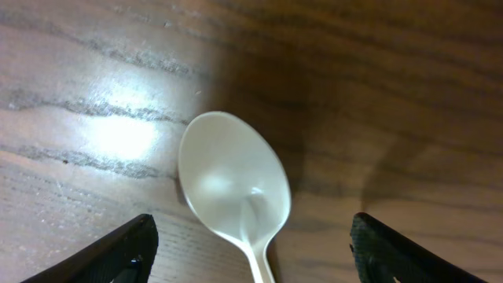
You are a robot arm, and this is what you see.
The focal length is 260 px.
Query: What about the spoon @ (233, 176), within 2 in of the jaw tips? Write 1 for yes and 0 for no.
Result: 1
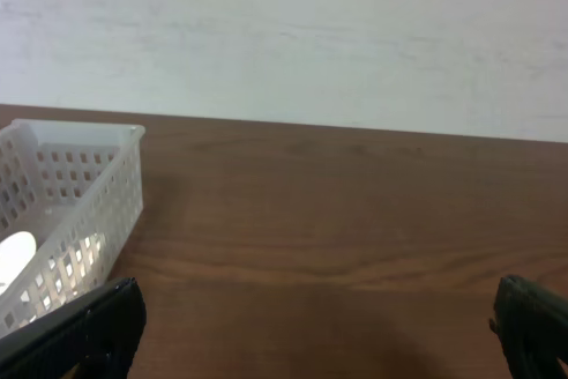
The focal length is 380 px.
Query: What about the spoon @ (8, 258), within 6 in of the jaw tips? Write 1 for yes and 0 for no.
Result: 0
